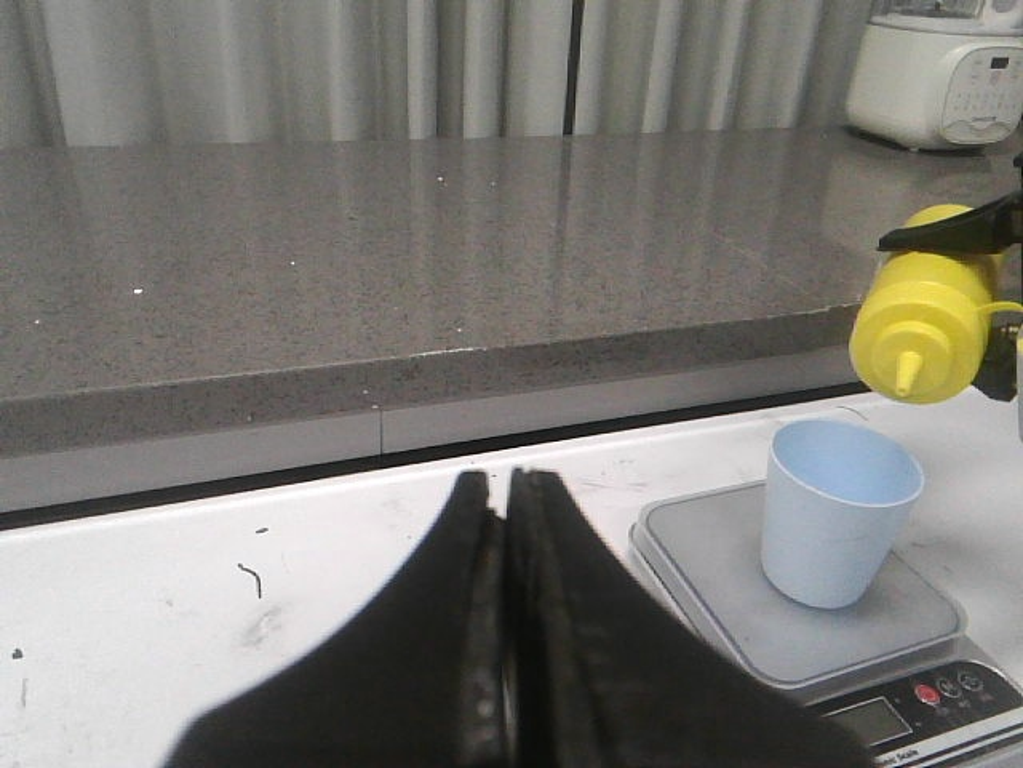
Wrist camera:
<question>Is the right half of the image free of the cup?</question>
<answer>no</answer>
<question>Where should a text box go to avoid covering the yellow bottle at pixel (918, 343), right or left?</question>
<answer>left</answer>
<question>What sign is the cup's horizontal offset from centre if rightward counts as positive, positive or negative?</question>
<answer>positive</answer>
